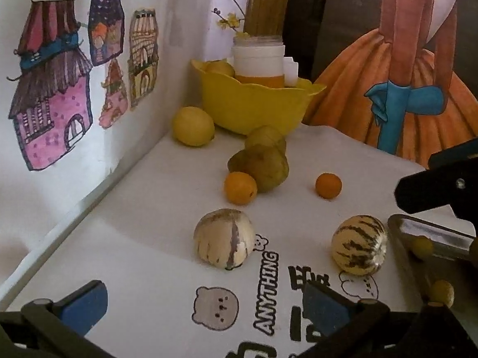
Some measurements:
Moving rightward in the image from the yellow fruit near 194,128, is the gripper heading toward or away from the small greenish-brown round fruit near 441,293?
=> toward
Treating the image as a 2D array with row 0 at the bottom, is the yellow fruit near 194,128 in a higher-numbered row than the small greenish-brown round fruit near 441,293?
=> yes
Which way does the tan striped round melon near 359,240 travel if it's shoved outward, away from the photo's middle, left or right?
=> right
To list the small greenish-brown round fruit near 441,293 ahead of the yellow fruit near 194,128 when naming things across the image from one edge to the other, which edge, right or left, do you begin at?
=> right
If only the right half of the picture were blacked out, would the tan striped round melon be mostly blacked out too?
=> yes
